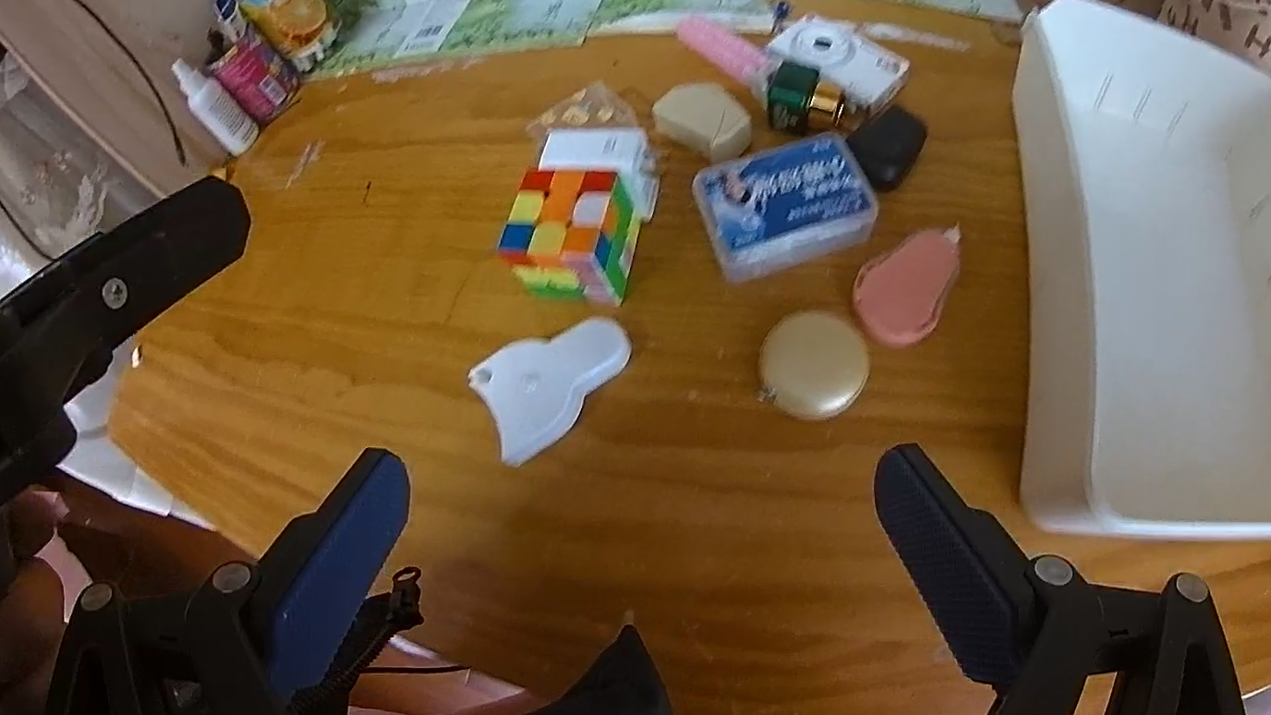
Starting at the pink can at (253, 79) and applying the offset to the colourful puzzle cube at (572, 232) twice, on which side of the colourful puzzle cube at (572, 232) do you land, left or right? Return JSON. Answer: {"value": "right"}
To check whether a tray fits between them, you run a ruler from the white flat scraper at (549, 389) toward the white bottle at (216, 107). Which way in the picture does it point, left or right? Return JSON. Answer: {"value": "left"}
Suppose the robot wants the pink can at (253, 79) dead centre in its view. Should it rotate the camera right or left? Return JSON. Answer: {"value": "left"}
When adding a border on one side to centre the juice carton at (290, 10), which side gets the border, left or right? Return JSON. Answer: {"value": "left"}
From the camera's perspective, is 'to the right of the white flat scraper at (549, 389)' a wrong description of where the pink tape dispenser at (906, 287) is? Return JSON. Answer: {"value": "no"}
